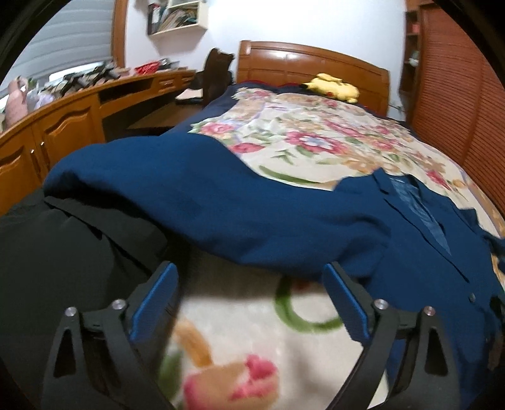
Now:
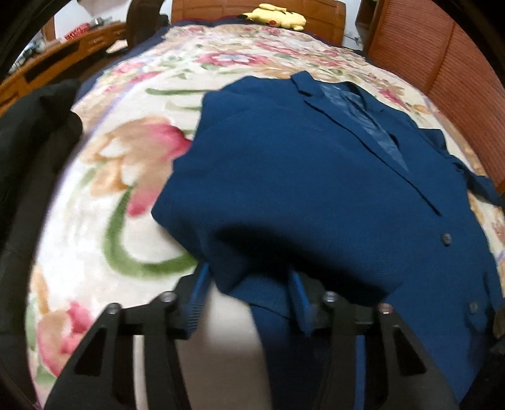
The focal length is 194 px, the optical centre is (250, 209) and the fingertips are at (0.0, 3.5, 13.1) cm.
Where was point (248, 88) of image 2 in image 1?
[351, 188]
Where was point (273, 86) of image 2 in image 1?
[364, 186]
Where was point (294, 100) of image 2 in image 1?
[378, 199]
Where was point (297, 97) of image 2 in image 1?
[380, 195]
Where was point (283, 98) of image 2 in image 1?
[371, 198]
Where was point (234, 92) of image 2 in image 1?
[343, 192]
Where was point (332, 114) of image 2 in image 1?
[402, 211]
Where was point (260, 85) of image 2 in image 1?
[357, 185]
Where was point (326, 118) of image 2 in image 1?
[399, 215]
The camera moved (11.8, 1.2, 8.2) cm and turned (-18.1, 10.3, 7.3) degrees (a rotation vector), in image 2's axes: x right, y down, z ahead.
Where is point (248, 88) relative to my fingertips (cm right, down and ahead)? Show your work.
Same point in image 1: (351, 188)
Lens distortion: too large to triangulate
Depth ≈ 22.6 cm
Right of the camera ≈ -0.3 cm
Down from the camera ≈ -16.5 cm
Offset = (right, down, depth) - fingertips = (-0.3, -16.5, 22.6) - (0.0, 3.5, 13.1) = (-0.3, -20.0, 9.5) cm
If I closed now, would that point be between the fingertips? no
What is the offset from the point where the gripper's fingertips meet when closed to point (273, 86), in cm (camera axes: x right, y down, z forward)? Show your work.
Same point in image 1: (364, 186)
Lens distortion: too large to triangulate
Depth ≈ 25.4 cm
Right of the camera ≈ 3.5 cm
Down from the camera ≈ -18.9 cm
Offset = (right, down, depth) - fingertips = (3.5, -18.9, 25.4) - (0.0, 3.5, 13.1) = (3.5, -22.4, 12.3) cm
If I closed now, would that point be between the fingertips? no
